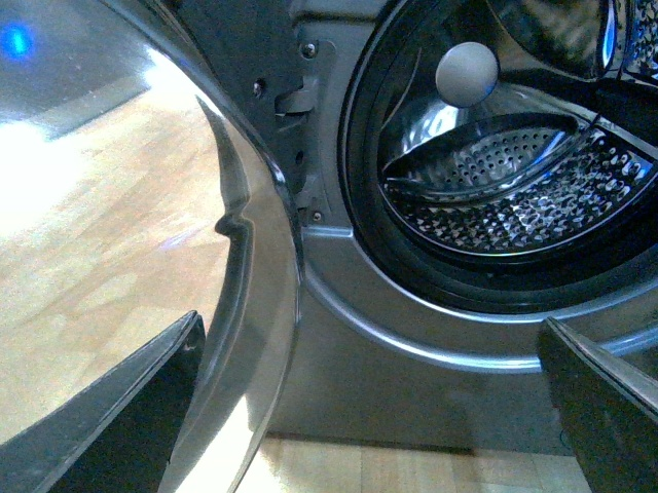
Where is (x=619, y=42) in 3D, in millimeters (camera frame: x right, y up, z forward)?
(447, 323, 626)

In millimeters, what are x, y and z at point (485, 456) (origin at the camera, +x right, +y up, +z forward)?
(237, -309, 615)

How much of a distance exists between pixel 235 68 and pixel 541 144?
60.2cm

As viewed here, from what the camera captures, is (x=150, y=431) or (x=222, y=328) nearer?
(x=150, y=431)

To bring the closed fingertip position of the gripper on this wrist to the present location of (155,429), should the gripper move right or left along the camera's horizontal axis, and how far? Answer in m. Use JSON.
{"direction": "left", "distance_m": 0.043}

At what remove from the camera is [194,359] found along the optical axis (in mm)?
93

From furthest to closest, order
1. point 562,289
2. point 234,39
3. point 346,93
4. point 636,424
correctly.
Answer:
point 562,289 > point 346,93 > point 234,39 > point 636,424

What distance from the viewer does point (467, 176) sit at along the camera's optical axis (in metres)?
0.655

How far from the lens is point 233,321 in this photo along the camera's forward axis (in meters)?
0.283

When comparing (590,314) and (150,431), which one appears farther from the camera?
(590,314)

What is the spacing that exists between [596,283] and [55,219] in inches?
20.69

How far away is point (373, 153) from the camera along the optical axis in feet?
1.211

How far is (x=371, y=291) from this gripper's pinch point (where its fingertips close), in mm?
361

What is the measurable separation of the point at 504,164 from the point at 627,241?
0.824 feet

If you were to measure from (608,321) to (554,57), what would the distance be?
1.435 ft

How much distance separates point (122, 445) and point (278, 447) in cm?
62.6

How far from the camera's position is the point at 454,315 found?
0.477 metres

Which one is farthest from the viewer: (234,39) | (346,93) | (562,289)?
(562,289)

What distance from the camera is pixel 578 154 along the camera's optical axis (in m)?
0.619

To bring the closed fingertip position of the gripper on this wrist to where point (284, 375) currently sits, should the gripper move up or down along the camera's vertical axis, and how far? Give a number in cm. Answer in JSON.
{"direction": "down", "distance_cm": 5.0}

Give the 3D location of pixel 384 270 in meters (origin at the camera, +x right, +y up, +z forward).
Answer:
(0.061, -0.020, 0.451)

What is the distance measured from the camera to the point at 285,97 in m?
0.302

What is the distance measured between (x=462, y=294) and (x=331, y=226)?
18.3cm

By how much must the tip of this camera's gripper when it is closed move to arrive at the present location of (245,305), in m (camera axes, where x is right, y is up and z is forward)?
(-0.066, -0.017, 0.174)

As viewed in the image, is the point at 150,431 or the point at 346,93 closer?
the point at 150,431

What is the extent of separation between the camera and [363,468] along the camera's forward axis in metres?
0.606

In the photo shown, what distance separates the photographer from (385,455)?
620 mm
